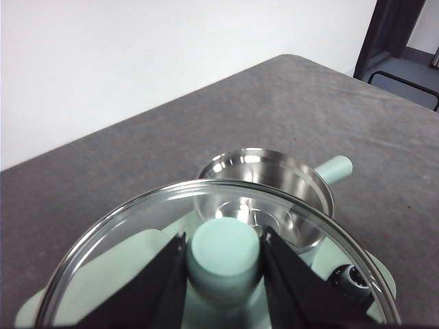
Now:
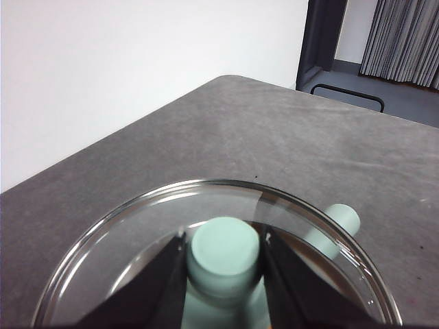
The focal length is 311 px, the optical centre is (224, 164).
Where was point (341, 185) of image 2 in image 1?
[361, 155]
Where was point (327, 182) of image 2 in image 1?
[350, 152]
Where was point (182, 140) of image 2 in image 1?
[242, 104]
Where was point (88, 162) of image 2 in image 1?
[173, 110]
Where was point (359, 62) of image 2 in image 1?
[433, 52]
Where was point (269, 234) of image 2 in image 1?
on the gripper
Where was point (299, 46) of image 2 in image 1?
[363, 32]
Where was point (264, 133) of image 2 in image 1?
[308, 108]
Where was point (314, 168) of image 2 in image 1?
[342, 140]
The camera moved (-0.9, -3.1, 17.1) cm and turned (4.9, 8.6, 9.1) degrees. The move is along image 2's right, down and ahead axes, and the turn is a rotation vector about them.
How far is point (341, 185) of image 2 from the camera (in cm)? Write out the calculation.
Match in image 1: (361, 155)
Lens distortion: small
With the camera's turn undone = (361, 155) rotated by (-4.9, -8.6, -9.1) degrees = (307, 164)
Parallax in x = 307 − 341 = -34 px
Pixels from centre = 307 − 224 = 83 px
Depth = (focal length × move right − pixels from centre × move ahead) / parallax = (311 × (-0.9) − 83 × 17.1) / (-34) = (-279.9 − 1419.3) / (-34) = -1699.2 / (-34) = 50.0 cm
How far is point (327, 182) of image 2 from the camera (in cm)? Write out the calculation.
Match in image 1: (350, 152)
Lens distortion: small
With the camera's turn undone = (350, 152) rotated by (-4.9, -8.6, -9.1) degrees = (297, 163)
Parallax in x = 297 − 327 = -30 px
Pixels from centre = 297 − 224 = 73 px
Depth = (focal length × move right − pixels from centre × move ahead) / parallax = (311 × (-0.9) − 73 × 17.1) / (-30) = (-279.9 − 1248.3) / (-30) = -1528.2 / (-30) = 50.9 cm
